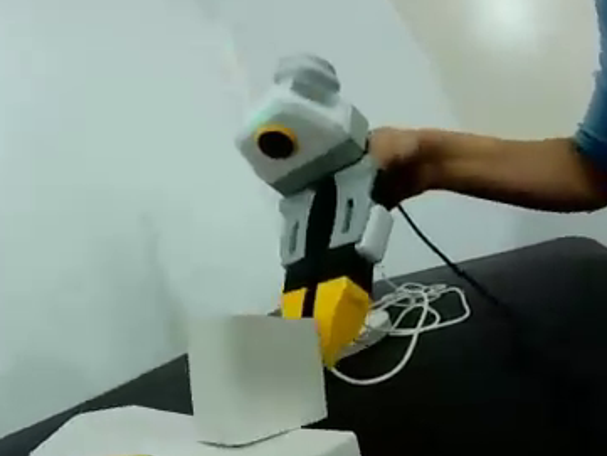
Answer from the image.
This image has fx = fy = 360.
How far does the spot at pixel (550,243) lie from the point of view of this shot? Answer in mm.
532mm.

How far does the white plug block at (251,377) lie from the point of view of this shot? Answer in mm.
128mm.

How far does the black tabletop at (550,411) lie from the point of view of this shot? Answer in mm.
121mm.

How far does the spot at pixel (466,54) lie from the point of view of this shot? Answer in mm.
616mm.

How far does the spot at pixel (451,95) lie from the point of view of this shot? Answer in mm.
648mm.

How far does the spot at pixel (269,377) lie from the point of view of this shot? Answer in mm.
135mm.

